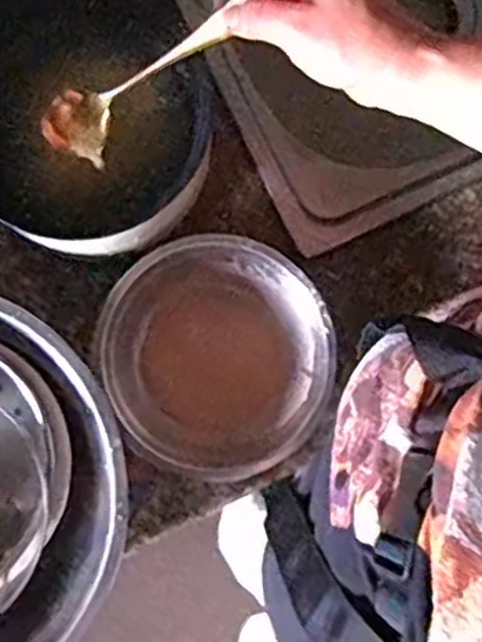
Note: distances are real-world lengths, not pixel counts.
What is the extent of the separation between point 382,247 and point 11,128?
0.994 feet

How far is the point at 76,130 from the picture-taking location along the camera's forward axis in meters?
0.479

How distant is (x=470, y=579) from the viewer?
0.883 feet

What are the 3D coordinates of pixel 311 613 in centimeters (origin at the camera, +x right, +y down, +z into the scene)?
(3.4, 14.3, 41.8)

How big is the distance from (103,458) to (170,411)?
0.085 m

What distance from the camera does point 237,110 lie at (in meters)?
0.622

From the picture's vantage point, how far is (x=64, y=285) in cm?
61.0

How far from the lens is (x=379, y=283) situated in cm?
62.7

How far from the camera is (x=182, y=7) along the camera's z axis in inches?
24.62

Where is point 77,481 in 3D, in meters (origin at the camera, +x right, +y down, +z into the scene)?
(-0.118, 0.112, 0.587)

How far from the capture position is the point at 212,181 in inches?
24.39

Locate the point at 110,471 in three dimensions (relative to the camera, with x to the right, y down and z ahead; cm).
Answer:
(-8.6, 9.7, 53.8)

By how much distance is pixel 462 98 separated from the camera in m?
0.397

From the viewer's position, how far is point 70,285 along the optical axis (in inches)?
24.03

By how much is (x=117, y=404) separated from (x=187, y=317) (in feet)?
0.308
